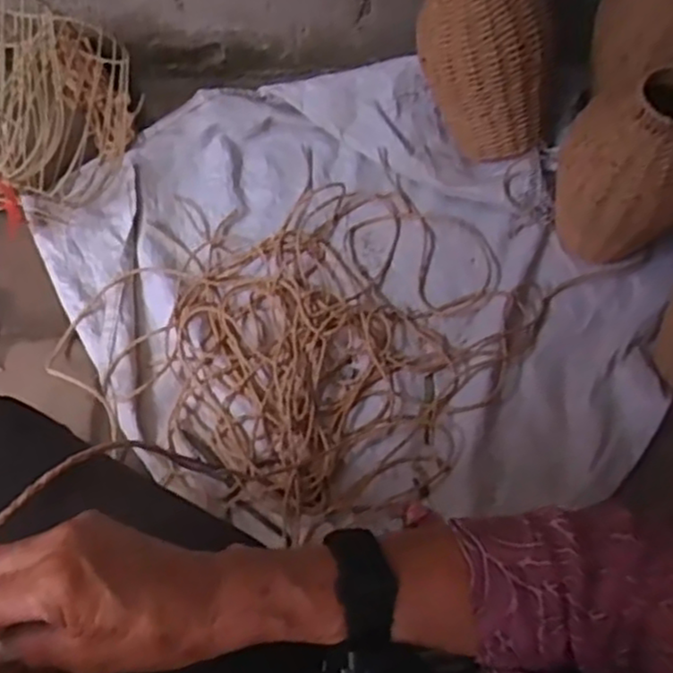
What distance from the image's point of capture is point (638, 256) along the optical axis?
1110 mm

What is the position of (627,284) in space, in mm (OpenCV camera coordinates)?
(432, -76, 1110)

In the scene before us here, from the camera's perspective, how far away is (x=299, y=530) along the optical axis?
850mm

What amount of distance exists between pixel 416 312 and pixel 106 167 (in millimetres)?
526

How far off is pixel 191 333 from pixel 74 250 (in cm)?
23.2

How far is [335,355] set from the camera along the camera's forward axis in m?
0.995

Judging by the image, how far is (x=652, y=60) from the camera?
1.009m

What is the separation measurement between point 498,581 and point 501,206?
2.709ft

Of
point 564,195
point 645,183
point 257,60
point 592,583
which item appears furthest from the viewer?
point 257,60

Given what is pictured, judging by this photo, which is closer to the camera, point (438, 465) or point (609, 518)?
point (609, 518)

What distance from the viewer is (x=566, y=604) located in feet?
1.113

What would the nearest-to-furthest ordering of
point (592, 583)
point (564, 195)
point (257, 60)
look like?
point (592, 583) < point (564, 195) < point (257, 60)

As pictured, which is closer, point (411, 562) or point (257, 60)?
point (411, 562)

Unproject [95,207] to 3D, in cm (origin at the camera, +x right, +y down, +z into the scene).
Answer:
(-36.0, -19.2, 107.1)

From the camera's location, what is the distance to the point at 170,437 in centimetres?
91.4

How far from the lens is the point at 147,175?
109.9cm

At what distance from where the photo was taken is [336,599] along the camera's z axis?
0.338 m

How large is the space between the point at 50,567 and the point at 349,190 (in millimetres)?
871

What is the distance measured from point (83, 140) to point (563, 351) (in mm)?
779

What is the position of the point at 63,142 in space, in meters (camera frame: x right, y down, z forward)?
(-0.421, -0.297, 1.108)

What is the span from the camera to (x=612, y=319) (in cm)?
105.2

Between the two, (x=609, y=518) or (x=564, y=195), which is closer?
(x=609, y=518)

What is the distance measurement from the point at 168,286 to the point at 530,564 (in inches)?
29.94
